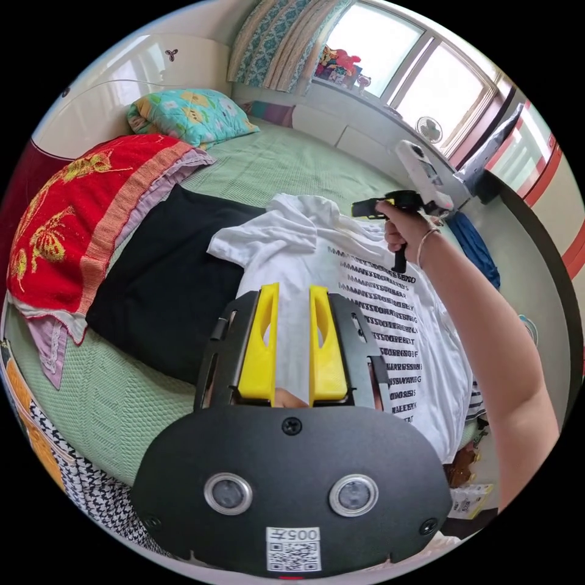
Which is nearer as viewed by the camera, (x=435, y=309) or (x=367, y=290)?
(x=367, y=290)

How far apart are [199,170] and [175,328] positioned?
44.5 centimetres

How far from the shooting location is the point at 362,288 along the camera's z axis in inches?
12.58

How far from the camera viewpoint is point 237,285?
23.6 cm

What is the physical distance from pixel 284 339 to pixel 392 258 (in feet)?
1.044

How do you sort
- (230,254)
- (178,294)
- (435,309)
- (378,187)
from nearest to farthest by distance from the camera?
(178,294)
(230,254)
(435,309)
(378,187)

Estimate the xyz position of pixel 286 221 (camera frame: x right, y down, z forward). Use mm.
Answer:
(-17, -146, 316)

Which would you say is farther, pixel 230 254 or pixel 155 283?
pixel 230 254

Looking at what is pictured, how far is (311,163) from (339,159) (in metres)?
0.331

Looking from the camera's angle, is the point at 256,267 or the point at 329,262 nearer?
the point at 256,267

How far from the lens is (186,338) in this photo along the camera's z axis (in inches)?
7.06

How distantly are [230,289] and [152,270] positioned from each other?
0.123m

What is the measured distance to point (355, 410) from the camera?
0.167 ft

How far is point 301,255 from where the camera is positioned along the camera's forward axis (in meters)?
0.303

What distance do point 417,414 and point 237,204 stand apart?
56.9 cm

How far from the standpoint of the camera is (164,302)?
18.7 centimetres

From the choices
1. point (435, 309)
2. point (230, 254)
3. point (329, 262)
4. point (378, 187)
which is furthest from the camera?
point (378, 187)

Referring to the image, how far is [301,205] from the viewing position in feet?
1.216

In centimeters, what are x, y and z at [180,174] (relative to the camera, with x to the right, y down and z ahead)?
(-28.2, -30.0, 29.9)

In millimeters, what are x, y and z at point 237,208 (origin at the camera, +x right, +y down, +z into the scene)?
(-115, -176, 307)

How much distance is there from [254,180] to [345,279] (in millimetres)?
366

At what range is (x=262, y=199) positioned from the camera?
0.368m

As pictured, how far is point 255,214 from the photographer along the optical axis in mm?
314
